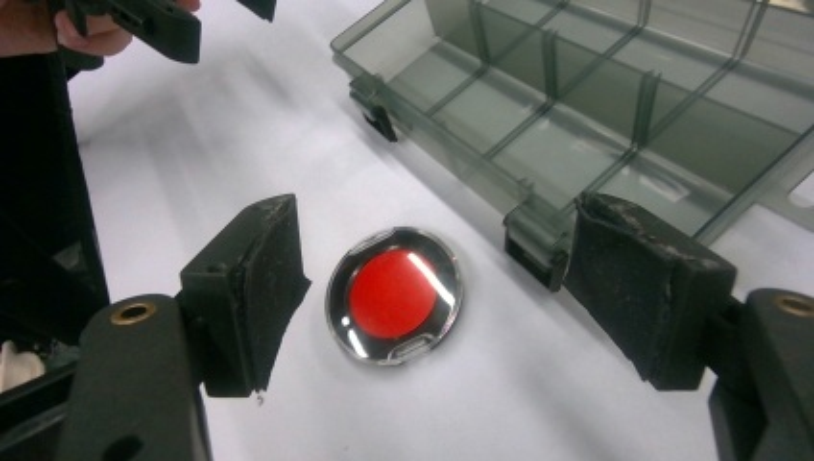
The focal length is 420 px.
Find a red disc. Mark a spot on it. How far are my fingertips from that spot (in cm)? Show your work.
Where the fingertips would meet: pixel (439, 254), depth ≈ 11.2 cm
Red disc: pixel (394, 294), depth ≈ 17.8 cm
Ahead = object depth - fingertip depth = 17.8 - 11.2 = 6.6 cm
Right of the fingertips ≈ -1.4 cm
Down from the fingertips ≈ 2.1 cm
Straight-line distance = sqrt(ahead^2 + right^2 + down^2) = sqrt(6.6^2 + (-1.4)^2 + 2.1^2) = 7.1 cm
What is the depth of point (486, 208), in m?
0.191
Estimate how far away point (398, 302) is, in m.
0.175
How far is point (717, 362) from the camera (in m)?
0.069
